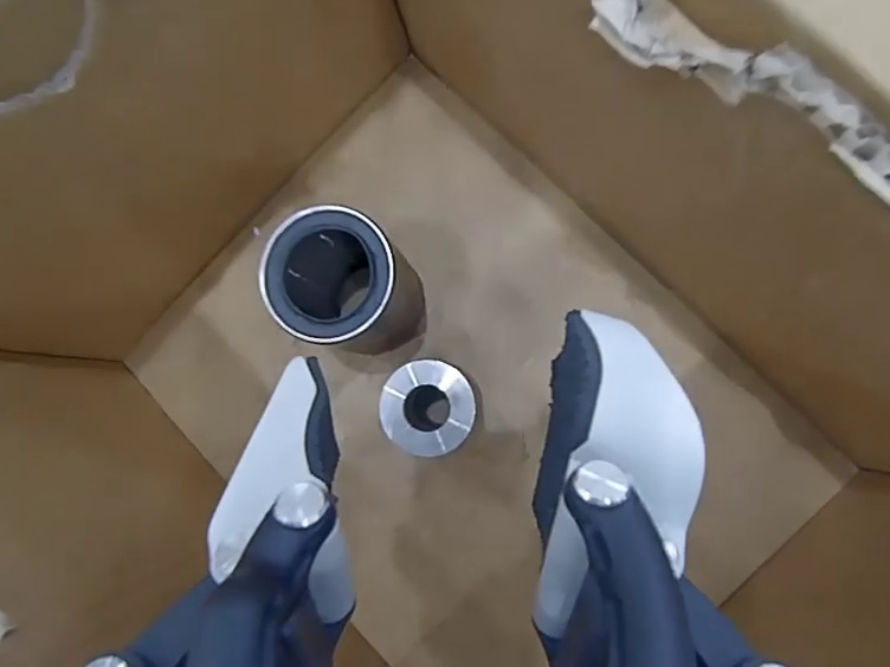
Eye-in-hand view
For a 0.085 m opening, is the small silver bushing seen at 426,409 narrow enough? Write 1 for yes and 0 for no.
1

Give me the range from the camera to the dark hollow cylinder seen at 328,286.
0.231 m.

